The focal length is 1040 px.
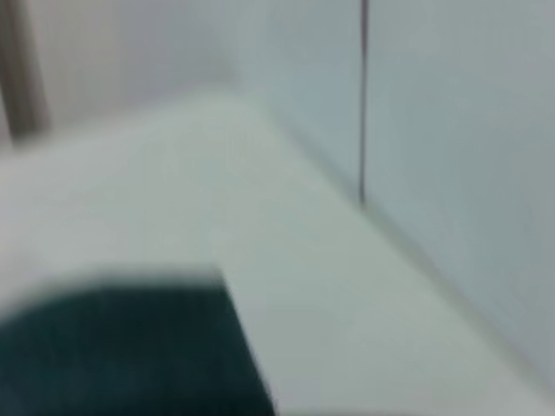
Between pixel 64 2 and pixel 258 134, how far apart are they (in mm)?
444

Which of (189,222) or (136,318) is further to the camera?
(189,222)

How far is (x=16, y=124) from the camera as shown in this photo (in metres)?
1.385

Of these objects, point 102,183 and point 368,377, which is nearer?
point 368,377

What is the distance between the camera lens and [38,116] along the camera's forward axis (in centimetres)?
132.5

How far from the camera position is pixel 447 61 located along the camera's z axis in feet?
1.729

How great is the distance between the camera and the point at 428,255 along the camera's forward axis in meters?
0.624

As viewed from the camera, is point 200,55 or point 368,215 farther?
point 200,55

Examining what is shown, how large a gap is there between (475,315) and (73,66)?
0.716 m

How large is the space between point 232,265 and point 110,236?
8.7cm

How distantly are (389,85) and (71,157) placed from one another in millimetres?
273

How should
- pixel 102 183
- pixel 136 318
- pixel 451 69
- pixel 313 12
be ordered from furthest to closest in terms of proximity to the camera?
1. pixel 102 183
2. pixel 313 12
3. pixel 451 69
4. pixel 136 318

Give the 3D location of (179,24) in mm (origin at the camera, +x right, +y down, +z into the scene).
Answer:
(-76, -143, 825)

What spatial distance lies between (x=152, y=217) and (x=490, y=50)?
0.290m

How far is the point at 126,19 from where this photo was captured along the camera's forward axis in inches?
37.07

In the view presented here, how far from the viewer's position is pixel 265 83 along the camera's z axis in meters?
0.726

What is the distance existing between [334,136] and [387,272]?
0.094 m

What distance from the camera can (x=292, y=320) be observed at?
0.623 metres

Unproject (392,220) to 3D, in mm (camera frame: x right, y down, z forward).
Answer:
(72, 8, 648)

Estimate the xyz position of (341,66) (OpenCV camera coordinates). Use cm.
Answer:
(3.8, -8.5, 62.5)

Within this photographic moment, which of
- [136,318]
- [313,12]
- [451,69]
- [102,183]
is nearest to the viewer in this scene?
[136,318]

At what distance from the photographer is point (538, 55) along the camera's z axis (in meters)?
0.463

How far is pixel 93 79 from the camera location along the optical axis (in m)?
1.119
